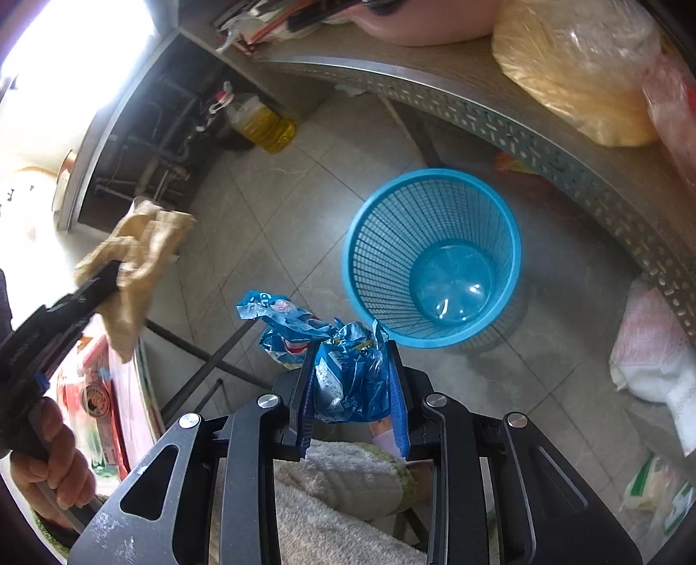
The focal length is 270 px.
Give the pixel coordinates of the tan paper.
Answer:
(140, 255)

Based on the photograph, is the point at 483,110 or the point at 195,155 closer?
the point at 483,110

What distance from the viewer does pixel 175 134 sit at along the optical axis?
1.004 metres

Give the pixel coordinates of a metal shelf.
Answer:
(500, 117)

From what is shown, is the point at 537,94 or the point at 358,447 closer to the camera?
the point at 537,94

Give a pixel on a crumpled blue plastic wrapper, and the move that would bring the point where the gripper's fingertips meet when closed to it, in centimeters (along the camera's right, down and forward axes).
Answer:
(344, 373), offset (-0.5, -0.5, -3.5)

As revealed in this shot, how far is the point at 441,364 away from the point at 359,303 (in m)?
0.242

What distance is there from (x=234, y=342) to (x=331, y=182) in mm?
524

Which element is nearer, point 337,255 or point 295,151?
point 337,255

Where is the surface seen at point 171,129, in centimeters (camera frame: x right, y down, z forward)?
(-96.1, -82.0, 96.6)

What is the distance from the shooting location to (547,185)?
402 mm

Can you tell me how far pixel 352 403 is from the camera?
0.091m

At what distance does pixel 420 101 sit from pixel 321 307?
0.529m

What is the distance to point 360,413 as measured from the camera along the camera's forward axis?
0.092m

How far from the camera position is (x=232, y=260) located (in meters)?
0.936

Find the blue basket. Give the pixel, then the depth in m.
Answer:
[369, 244], 0.428 m

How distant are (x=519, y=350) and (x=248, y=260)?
2.775 ft

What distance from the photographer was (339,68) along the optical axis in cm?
30.1

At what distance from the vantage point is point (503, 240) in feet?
1.097

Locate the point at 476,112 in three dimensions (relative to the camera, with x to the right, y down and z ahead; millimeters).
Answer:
(114, -163, 192)

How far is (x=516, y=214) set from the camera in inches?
18.11
